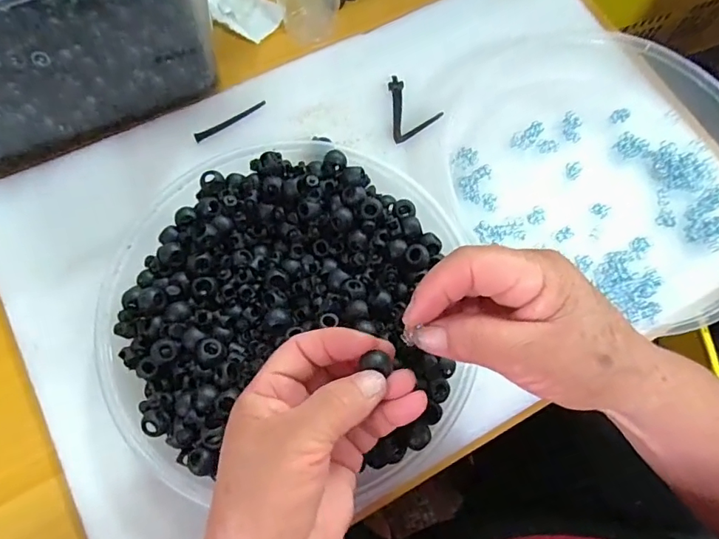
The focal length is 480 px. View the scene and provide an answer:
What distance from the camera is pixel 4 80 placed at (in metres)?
0.344

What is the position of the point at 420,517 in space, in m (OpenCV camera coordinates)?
(0.098, 0.397, 0.769)

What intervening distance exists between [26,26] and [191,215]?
19.9 centimetres

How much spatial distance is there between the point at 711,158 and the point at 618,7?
629 millimetres

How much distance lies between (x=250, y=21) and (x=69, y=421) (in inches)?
14.24

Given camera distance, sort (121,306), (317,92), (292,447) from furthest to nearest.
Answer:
1. (317,92)
2. (121,306)
3. (292,447)

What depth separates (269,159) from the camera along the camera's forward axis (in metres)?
0.320

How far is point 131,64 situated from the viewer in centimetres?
37.5

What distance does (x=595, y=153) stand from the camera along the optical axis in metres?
0.384

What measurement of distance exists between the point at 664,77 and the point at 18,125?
1.717 ft

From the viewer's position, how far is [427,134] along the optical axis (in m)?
0.383

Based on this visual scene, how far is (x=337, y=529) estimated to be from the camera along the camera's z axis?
215mm

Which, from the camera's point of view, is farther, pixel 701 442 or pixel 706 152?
pixel 706 152

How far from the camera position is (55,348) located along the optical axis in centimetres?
31.5

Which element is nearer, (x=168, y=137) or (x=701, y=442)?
(x=701, y=442)

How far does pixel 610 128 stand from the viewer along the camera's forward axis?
396 millimetres

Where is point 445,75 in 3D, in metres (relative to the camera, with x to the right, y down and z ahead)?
(0.072, -0.161, 0.398)

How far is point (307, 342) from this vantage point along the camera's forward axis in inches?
9.38

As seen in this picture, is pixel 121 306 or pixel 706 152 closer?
pixel 121 306

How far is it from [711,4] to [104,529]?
5.745ft

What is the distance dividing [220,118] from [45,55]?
0.131 m

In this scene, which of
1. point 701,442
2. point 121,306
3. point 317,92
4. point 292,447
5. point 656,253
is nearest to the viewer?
point 292,447

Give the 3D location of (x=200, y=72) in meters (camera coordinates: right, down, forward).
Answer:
(-0.128, -0.159, 0.387)
